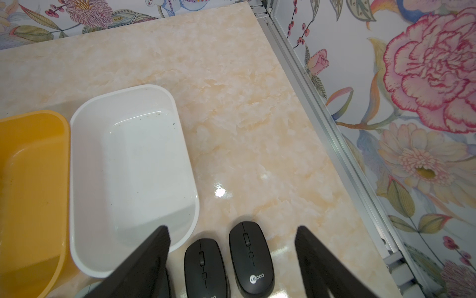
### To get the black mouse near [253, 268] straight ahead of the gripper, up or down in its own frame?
down

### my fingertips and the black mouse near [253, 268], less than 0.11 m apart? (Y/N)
N

